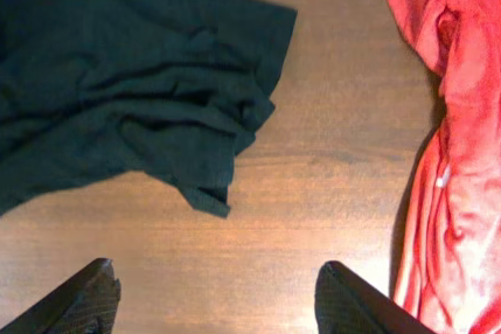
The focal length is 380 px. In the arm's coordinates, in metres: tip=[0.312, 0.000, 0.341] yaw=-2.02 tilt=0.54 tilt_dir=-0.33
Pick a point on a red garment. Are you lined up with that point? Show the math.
Red garment: pixel (481, 23)
Spot straight below the gripper: (238, 204)
Error right in the picture ≈ 0.254 m
Error up in the picture ≈ 0.189 m
Picture right, in the arm's axes = (cos(yaw), sin(yaw)) = (cos(-2.02), sin(-2.02)) = (-0.434, -0.901)
Picture up, in the arm's axes = (-sin(yaw), cos(yaw)) = (0.901, -0.434)
Move = error right × picture right + error up × picture up = 0.254 × (-0.434, -0.901) + 0.189 × (0.901, -0.434) = (0.060, -0.311) m
Target = tip + move = (0.312, 0.000) + (0.060, -0.311) = (0.372, -0.311) m
Length of the move = √(0.060² + (-0.311)²) = 0.317 m
Lined up (within 0.02 m)? 0.317 ≥ 0.02, so no
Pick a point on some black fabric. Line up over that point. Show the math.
Black fabric: pixel (50, 82)
Spot straight below the gripper: (238, 204)
Error right in the picture ≈ -0.232 m
Error up in the picture ≈ 0.148 m
Picture right, in the arm's axes = (cos(yaw), sin(yaw)) = (cos(-2.02), sin(-2.02)) = (-0.434, -0.901)
Picture up, in the arm's axes = (-sin(yaw), cos(yaw)) = (0.901, -0.434)
Move = error right × picture right + error up × picture up = -0.232 × (-0.434, -0.901) + 0.148 × (0.901, -0.434) = (0.234, 0.145) m
Target = tip + move = (0.312, 0.000) + (0.234, 0.145) = (0.546, 0.145) m
Length of the move = √(0.234² + 0.145²) = 0.275 m
Lined up already (within 0.02 m)? 0.275 ≥ 0.02, so no
